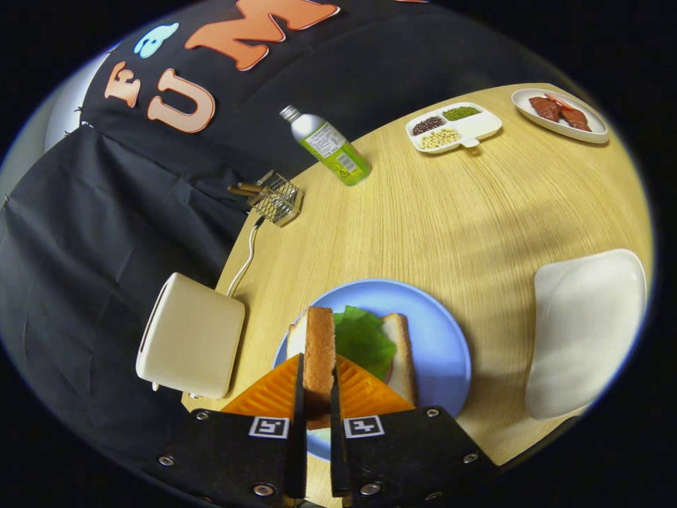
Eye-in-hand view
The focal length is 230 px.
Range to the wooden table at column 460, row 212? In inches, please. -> 8.7 inches
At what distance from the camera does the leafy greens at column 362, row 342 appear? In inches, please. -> 6.7 inches
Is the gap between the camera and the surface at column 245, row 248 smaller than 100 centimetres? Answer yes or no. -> yes
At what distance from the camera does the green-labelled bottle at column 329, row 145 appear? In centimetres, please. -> 32.5 centimetres
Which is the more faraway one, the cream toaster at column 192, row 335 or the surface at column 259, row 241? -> the surface at column 259, row 241
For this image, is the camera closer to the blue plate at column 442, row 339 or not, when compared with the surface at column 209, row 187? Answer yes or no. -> yes
